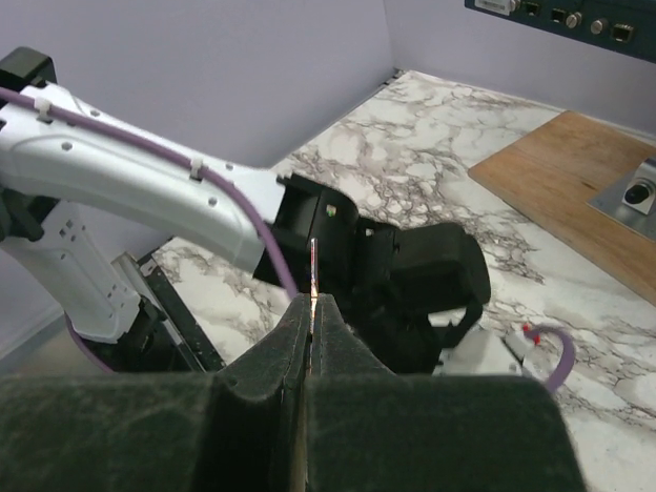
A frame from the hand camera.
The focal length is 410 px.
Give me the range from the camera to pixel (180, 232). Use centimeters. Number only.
28.6

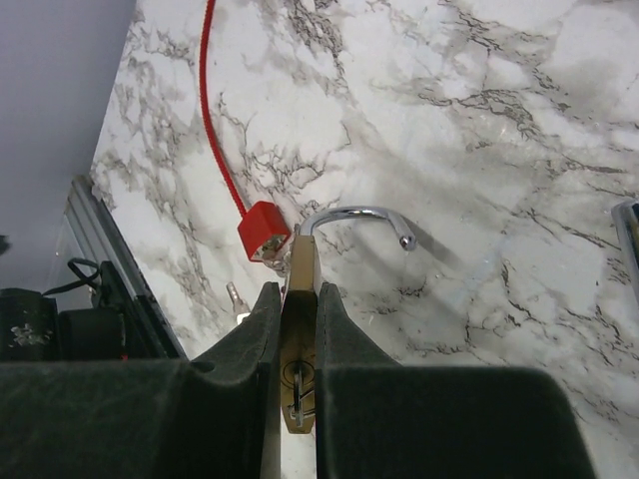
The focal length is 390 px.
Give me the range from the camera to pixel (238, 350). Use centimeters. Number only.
8.6

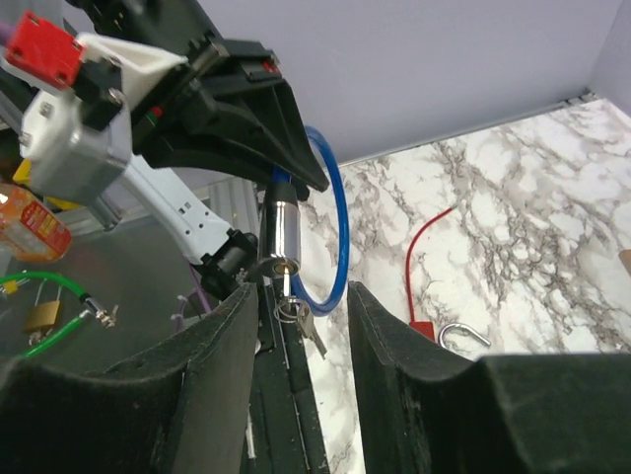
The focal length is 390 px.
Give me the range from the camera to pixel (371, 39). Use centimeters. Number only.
64.9

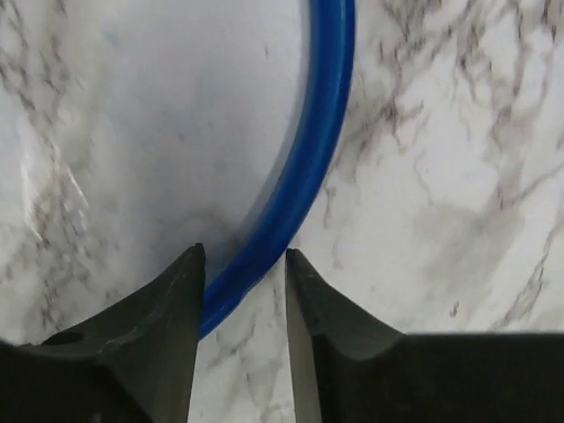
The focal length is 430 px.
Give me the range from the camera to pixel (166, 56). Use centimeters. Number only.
12.3

